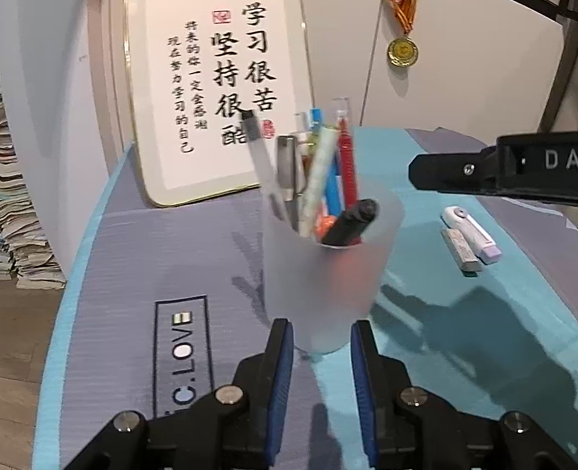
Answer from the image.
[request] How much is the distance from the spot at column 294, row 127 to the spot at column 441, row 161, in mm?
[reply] 235 mm
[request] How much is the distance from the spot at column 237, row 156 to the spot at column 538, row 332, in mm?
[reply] 323 mm
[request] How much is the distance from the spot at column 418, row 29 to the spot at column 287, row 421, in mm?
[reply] 706 mm
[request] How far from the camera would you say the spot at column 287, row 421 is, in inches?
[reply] 6.8 in
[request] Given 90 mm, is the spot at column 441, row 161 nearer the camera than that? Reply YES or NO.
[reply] NO
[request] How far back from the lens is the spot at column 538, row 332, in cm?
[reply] 21.8 cm
